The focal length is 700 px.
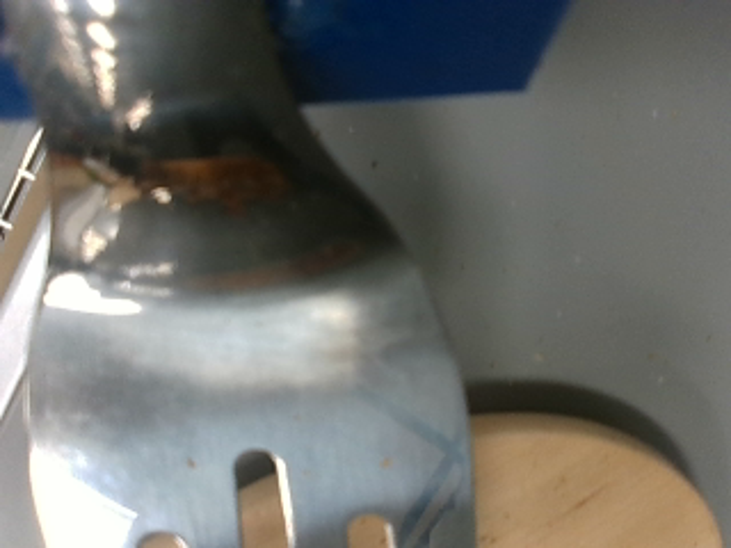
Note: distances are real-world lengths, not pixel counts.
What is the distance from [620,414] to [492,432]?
0.133 feet

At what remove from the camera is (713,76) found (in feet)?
0.453

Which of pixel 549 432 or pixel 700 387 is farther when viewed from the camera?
pixel 700 387

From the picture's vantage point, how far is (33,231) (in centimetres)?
12.6

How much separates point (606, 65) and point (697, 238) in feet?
0.139

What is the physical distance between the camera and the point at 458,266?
0.139 meters

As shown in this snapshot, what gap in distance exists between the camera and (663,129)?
139mm

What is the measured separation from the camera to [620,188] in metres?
0.141

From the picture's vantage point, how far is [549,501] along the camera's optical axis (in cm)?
13.6

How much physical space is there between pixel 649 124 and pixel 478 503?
8.1cm

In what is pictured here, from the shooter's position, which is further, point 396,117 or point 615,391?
point 615,391

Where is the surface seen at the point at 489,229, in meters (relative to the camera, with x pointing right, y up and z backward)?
(0.023, 0.008, -0.138)

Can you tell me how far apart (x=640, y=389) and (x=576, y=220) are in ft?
0.139

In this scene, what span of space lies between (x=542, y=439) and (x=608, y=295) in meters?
0.035

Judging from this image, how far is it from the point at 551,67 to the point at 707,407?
0.279 feet

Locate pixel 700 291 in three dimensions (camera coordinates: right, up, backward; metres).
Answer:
(0.069, -0.004, -0.151)

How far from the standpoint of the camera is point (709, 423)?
16.0cm

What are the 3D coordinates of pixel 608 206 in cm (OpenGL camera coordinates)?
(4.7, 1.3, -14.2)

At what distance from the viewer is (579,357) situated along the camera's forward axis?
0.149 meters

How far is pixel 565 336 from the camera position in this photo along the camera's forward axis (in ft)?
0.484

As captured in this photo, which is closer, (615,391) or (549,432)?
(549,432)
